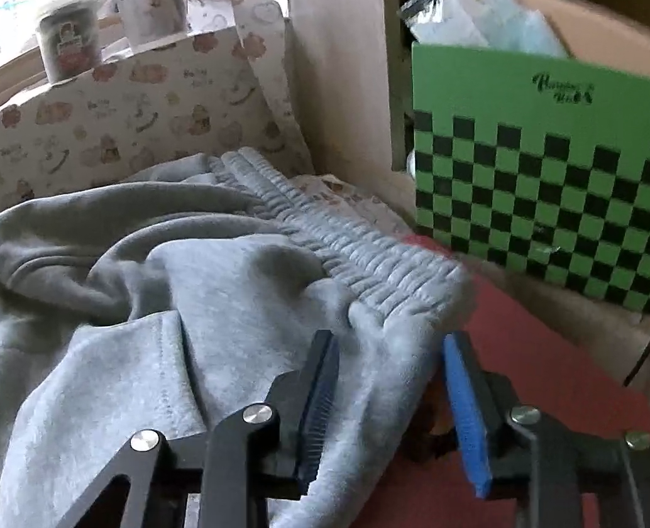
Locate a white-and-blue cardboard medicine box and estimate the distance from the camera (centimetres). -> not in the image
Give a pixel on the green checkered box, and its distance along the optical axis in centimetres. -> (567,194), 16 cm
